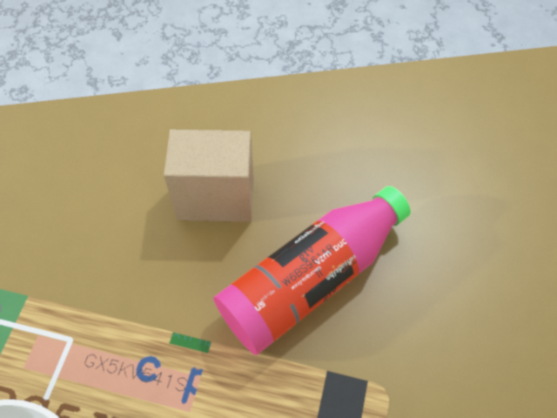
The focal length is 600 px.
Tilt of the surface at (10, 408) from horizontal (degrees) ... 81
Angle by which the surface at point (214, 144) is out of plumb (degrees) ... 90
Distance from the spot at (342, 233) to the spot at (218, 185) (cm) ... 10.0
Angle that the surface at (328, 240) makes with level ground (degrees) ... 1
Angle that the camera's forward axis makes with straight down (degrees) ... 29
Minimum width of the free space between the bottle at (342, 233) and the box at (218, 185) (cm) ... 4.5
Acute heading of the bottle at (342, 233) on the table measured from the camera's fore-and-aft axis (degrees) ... 50
